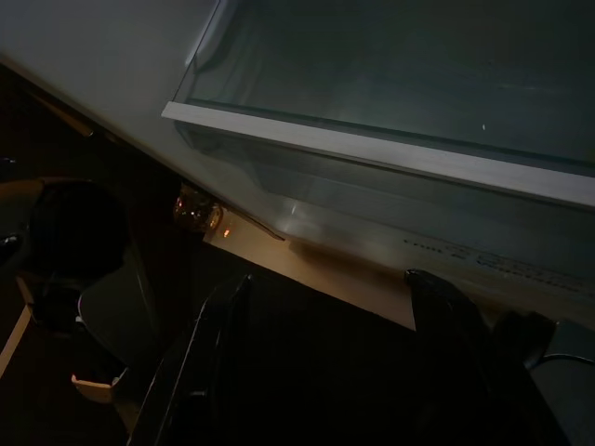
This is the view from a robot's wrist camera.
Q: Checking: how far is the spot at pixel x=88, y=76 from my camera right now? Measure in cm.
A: About 21.5 centimeters.
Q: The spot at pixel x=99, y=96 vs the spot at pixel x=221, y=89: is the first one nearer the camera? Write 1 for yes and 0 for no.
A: 1
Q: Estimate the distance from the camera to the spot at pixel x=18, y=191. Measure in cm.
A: About 30.2 centimeters.
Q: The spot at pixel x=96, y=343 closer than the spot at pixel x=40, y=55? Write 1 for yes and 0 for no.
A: 0
